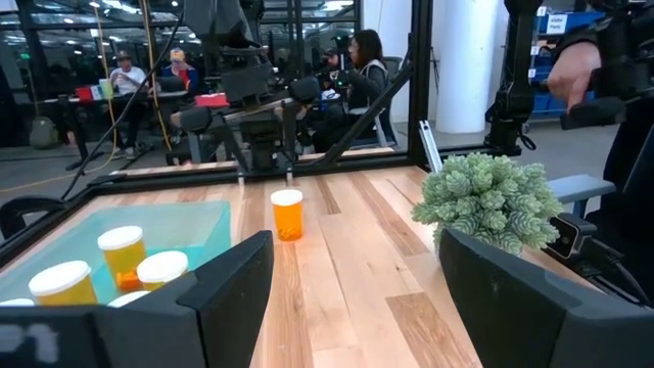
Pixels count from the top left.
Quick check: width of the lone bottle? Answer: A grasp on the lone bottle requires a jaw opening of about 43 mm.
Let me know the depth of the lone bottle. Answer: The lone bottle sits 474 mm from the camera.
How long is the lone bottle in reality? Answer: The actual length of the lone bottle is close to 77 mm.
